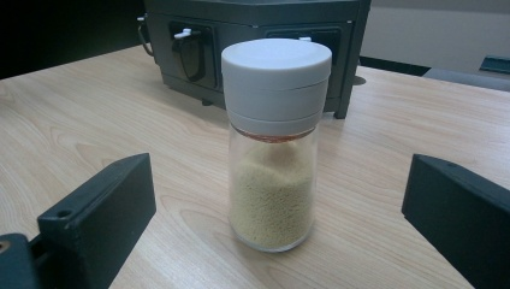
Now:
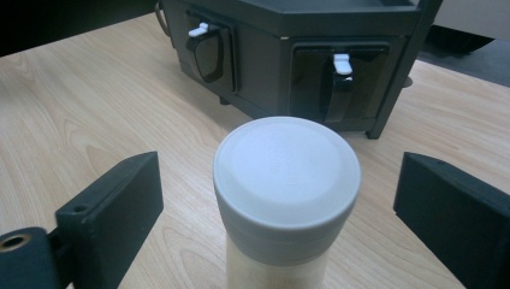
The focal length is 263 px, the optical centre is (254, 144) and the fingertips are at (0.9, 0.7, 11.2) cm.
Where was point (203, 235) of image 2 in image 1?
[201, 197]
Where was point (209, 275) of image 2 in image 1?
[211, 225]
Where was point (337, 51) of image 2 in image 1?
[301, 35]
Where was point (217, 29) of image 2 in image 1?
[198, 33]
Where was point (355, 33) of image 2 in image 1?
[313, 20]
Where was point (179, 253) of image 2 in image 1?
[179, 213]
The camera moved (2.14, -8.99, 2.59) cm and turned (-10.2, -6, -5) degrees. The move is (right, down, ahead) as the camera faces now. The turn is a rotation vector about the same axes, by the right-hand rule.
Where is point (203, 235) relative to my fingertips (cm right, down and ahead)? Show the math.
Match in image 1: (201, 197)
Lens distortion: small
Corrected for the turn = (201, 197) rotated by (10.2, 6, 5) degrees = (228, 146)
Disparity in y = 146 − 235 = -89 px
Pixels from centre = 146 − 144 = 2 px
Depth = (focal length × move down − pixels from centre × move ahead) ÷ disparity = (263 × (-8.99) − 2 × 2.59) ÷ (-89) = (-2364.37 − 5.18) ÷ (-89) = -2369.55 ÷ (-89) = 26.6 cm
Right of the camera = (x − centre x) × depth ÷ focal length = (203 − 254) × 26.6 ÷ 263 = -5.2 cm
Down from the camera = (y − centre y) × depth ÷ focal length = (235 − 144) × 26.6 ÷ 263 = 9.2 cm
Offset = (right, down, depth) − fingertips = (-5.2, 9.2, 26.6) − (0.9, 0.7, 11.2) = (-6.1, 8.5, 15.4) cm
Between the fingers? no
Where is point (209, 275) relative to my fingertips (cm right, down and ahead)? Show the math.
Match in image 1: (211, 225)
Lens distortion: small
Corrected for the turn = (211, 225) rotated by (10.2, 6, 5) degrees = (235, 173)
Disparity in y = 173 − 275 = -102 px
Pixels from centre = 173 − 144 = 29 px
Depth = (focal length × move down − pixels from centre × move ahead) ÷ disparity = (263 × (-8.99) − 29 × 2.59) ÷ (-102) = (-2364.37 − 75.11) ÷ (-102) = -2439.48 ÷ (-102) = 23.9 cm
Right of the camera = (x − centre x) × depth ÷ focal length = (209 − 254) × 23.9 ÷ 263 = -4.1 cm
Down from the camera = (y − centre y) × depth ÷ focal length = (275 − 144) × 23.9 ÷ 263 = 11.9 cm
Offset = (right, down, depth) − fingertips = (-4.1, 11.9, 23.9) − (0.9, 0.7, 11.2) = (-5.0, 11.2, 12.7) cm
Between the fingers? no
